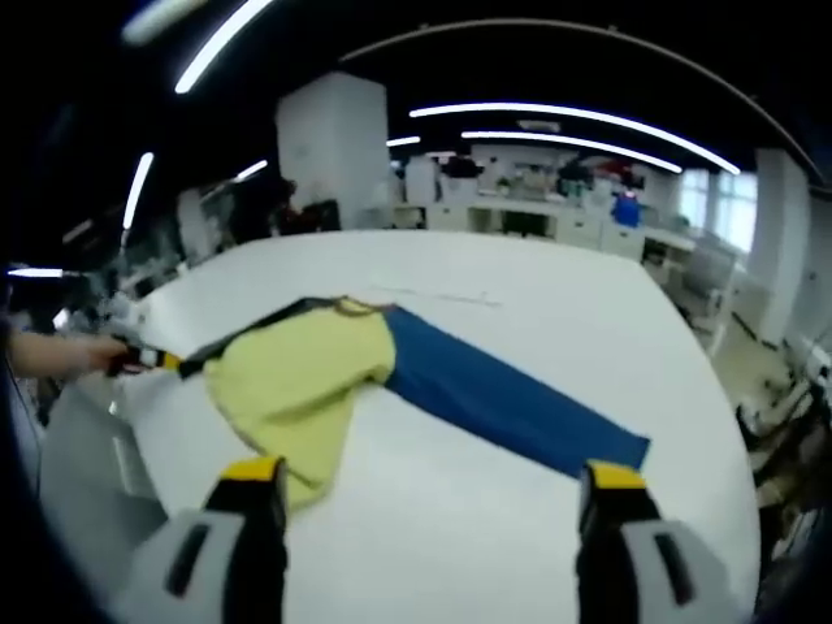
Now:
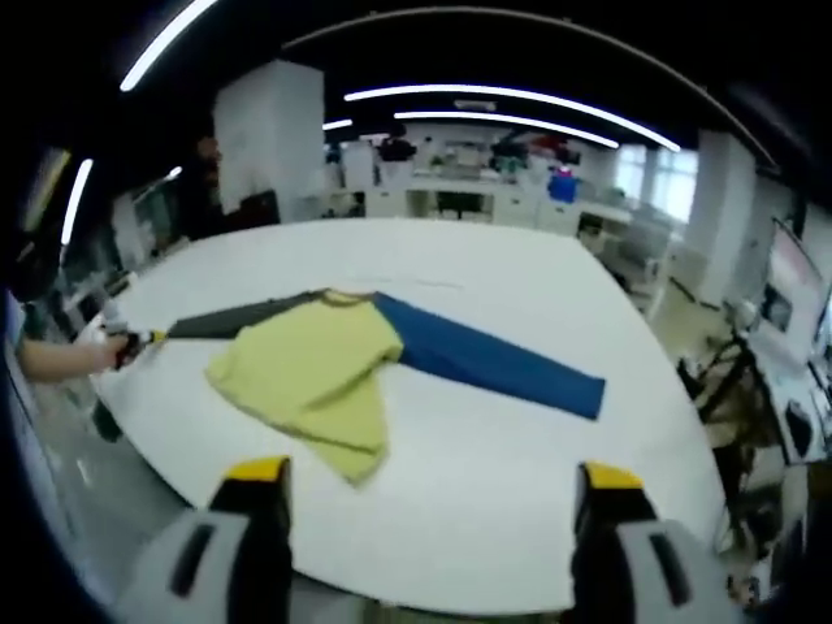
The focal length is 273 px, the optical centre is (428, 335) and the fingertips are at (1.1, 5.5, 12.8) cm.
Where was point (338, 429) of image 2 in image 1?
[289, 450]
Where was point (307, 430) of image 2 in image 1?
[260, 444]
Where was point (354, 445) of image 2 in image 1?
[297, 472]
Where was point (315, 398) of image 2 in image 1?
[277, 410]
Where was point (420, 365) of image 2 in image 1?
[408, 394]
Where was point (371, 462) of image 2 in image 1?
[308, 495]
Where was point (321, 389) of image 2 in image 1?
[287, 401]
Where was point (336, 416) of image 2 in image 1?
[292, 435]
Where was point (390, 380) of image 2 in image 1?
[367, 405]
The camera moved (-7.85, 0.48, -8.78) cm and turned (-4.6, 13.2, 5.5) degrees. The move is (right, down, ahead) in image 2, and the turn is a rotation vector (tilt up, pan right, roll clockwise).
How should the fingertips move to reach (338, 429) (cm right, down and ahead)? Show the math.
Match in image 1: (289, 450)
Lens distortion: too large to triangulate
Estimated depth ≈ 29.6 cm
Right of the camera ≈ -10.6 cm
Down from the camera ≈ 11.1 cm
From the fingertips = (right, down, depth) − fingertips = (-10.6, 11.1, 29.6) − (1.1, 5.5, 12.8) = (-11.7, 5.6, 16.8) cm
Between the fingers? no
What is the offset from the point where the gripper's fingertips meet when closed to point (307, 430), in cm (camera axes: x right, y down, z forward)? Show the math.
Match in image 1: (260, 444)
Lens distortion: too large to triangulate
Estimated depth ≈ 28.8 cm
Right of the camera ≈ -14.4 cm
Down from the camera ≈ 11.3 cm
From the fingertips = (right, down, depth) − fingertips = (-14.4, 11.3, 28.8) − (1.1, 5.5, 12.8) = (-15.5, 5.8, 16.0) cm
Between the fingers? no
